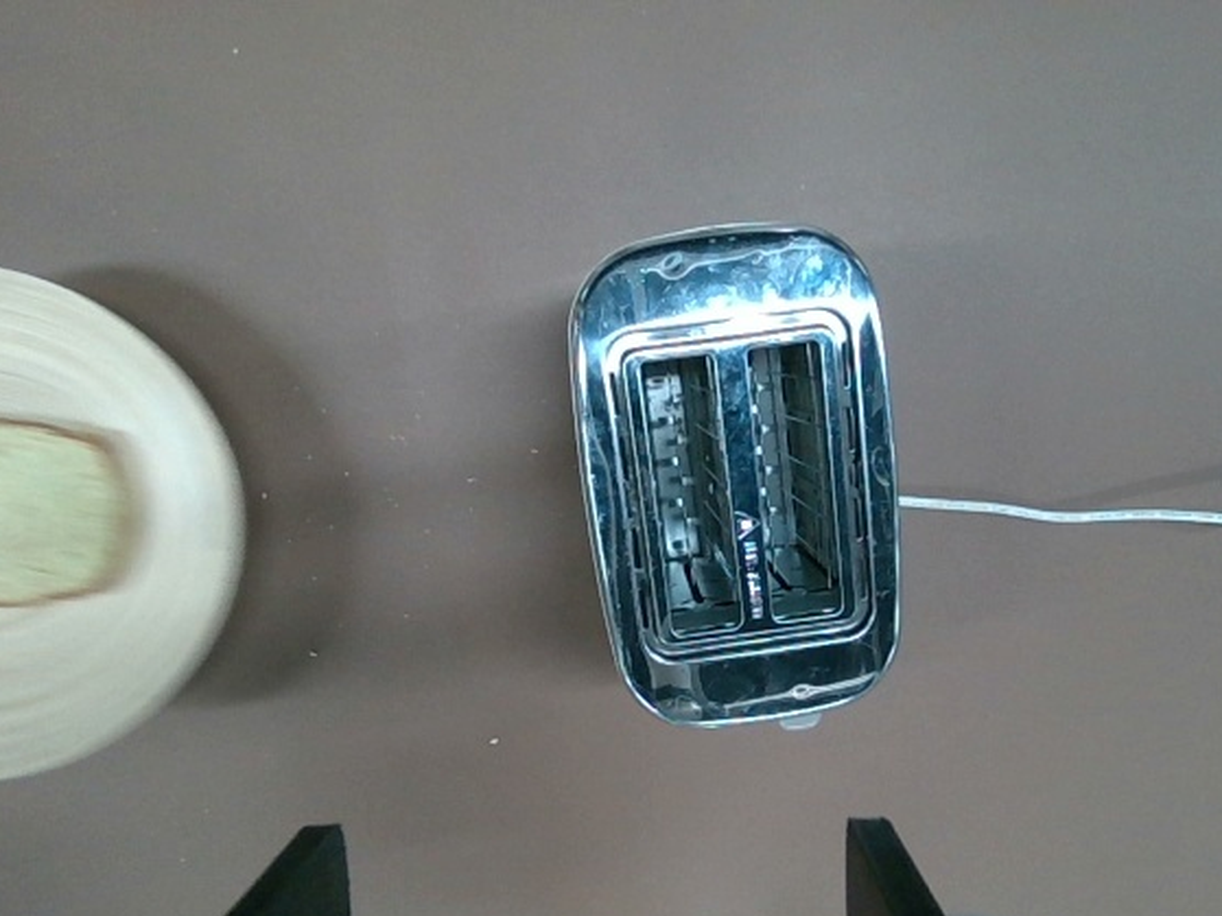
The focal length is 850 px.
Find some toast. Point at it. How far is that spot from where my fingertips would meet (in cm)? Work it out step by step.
Where the fingertips would meet: at (598, 836), depth ~ 16.4 cm
Toast: at (27, 514), depth ~ 55.3 cm
Ahead = object depth - fingertip depth = 55.3 - 16.4 = 38.9 cm
Right of the fingertips ~ -40.3 cm
Down from the fingertips ~ -6.9 cm
Straight-line distance = sqrt(ahead**2 + right**2 + down**2) = sqrt(38.9**2 + (-40.3)**2 + (-6.9)**2) = 56.4 cm
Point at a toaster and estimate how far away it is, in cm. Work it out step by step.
Position in the image: (737, 501)
Opposite edges: (714, 229), (799, 722)
Size in the image = sqrt((799 - 714)**2 + (722 - 229)**2) = 500 px
True size ~ 25.6 cm
Distance = focal length * true size / size in the image = 850 * 25.6 / 500 = 43.5 cm
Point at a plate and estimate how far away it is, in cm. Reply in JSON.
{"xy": [149, 635], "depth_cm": 58.4}
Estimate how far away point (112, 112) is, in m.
0.534
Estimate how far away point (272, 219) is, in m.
0.551
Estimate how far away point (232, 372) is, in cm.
56.9
